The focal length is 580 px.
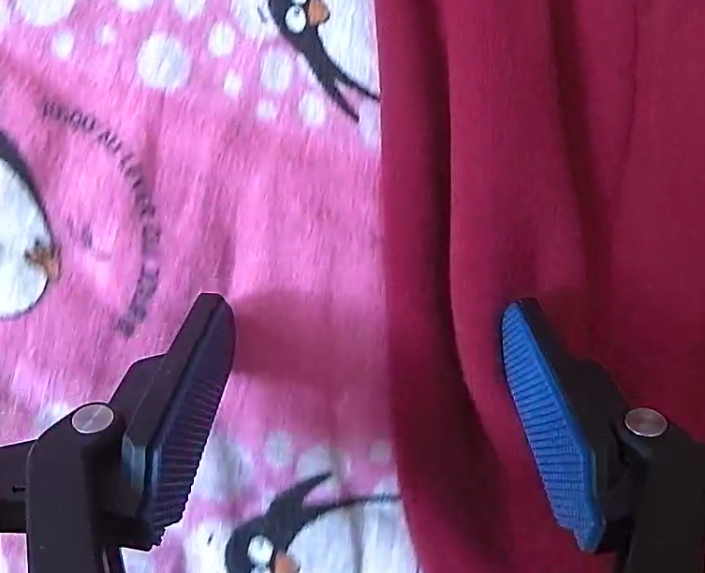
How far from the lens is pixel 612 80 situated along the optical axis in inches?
6.66

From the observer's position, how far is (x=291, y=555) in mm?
131

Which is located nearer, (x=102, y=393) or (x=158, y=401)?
(x=158, y=401)

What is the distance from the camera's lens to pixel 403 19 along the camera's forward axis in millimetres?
141

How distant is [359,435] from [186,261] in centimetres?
5.9

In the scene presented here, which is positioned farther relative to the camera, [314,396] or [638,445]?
[314,396]

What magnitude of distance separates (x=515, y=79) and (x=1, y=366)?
0.476ft

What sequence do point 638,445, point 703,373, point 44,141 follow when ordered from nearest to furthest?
point 638,445 → point 44,141 → point 703,373

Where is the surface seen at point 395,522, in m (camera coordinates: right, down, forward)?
(0.011, 0.062, 0.142)

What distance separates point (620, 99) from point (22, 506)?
194 mm

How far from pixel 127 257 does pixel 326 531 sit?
0.264 feet

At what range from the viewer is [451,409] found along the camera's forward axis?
14.3cm

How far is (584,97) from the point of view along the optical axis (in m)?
0.165

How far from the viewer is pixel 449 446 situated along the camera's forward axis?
143 mm

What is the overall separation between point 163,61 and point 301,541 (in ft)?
0.399

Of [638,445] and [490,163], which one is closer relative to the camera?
[638,445]

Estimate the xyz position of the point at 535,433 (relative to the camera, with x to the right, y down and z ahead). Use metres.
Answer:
(0.033, 0.028, 0.102)

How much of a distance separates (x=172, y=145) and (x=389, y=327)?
6.9 centimetres

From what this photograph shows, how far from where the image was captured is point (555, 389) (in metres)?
0.093

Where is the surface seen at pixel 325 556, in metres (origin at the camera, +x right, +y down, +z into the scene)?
(-0.007, 0.069, 0.134)

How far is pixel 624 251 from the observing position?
0.168m

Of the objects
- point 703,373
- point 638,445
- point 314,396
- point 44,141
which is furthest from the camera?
point 703,373

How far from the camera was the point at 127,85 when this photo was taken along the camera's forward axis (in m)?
0.124
